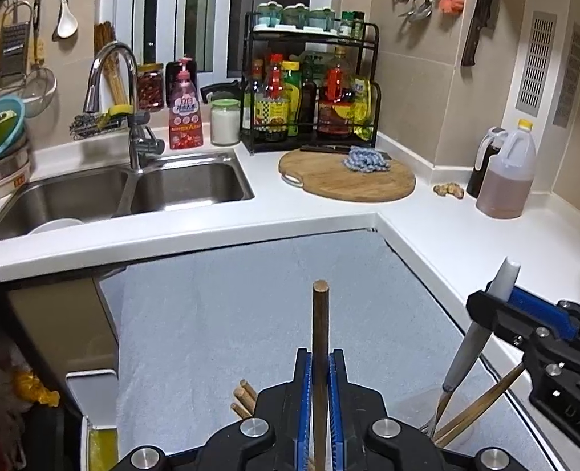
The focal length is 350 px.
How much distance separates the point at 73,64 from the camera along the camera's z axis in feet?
2.745

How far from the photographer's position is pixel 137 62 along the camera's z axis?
102.4 cm

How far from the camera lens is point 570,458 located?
0.855 ft

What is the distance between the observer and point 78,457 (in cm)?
64.4

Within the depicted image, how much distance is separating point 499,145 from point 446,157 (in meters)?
0.154

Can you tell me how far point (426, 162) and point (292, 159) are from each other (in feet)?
1.168

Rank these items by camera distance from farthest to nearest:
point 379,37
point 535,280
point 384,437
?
point 379,37, point 535,280, point 384,437

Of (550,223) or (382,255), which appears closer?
(382,255)

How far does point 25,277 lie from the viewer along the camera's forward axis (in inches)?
21.48

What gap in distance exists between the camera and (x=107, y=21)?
85.6 cm

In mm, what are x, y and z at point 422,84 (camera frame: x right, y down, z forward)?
(343, -416, 833)

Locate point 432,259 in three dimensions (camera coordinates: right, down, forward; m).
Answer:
(0.250, 0.040, 0.579)

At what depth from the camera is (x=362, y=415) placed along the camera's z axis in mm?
80

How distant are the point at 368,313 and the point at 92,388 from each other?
706 millimetres

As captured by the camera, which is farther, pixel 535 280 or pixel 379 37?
pixel 379 37

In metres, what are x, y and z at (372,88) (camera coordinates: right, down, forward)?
(0.245, -0.464, 1.006)

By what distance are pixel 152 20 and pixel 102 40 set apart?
185 mm

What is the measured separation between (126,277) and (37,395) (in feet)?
1.456

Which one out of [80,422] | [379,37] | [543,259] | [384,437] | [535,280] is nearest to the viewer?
[384,437]

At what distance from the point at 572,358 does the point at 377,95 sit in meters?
1.045

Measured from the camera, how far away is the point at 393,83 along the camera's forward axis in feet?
3.110

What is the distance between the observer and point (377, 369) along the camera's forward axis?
1.433ft
